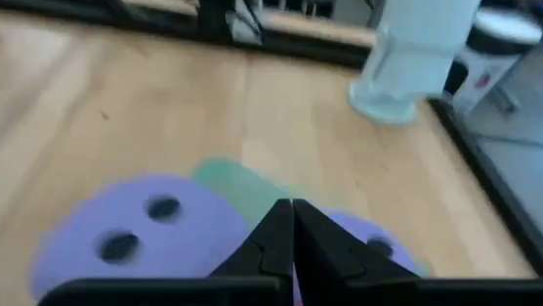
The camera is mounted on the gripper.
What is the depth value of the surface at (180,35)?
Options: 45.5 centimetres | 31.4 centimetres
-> 45.5 centimetres
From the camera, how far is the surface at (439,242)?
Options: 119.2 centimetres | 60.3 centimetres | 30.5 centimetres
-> 30.5 centimetres
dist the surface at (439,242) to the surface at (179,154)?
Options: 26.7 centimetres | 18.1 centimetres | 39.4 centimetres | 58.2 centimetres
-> 26.7 centimetres
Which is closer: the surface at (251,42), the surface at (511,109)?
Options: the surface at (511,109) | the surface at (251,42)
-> the surface at (251,42)
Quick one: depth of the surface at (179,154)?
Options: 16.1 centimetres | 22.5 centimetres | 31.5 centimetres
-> 31.5 centimetres
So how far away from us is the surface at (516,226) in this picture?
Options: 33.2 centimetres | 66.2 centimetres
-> 33.2 centimetres
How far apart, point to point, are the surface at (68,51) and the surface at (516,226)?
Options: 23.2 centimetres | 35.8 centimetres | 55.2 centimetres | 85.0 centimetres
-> 55.2 centimetres
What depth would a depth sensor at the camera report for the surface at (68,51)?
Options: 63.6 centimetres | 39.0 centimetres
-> 39.0 centimetres
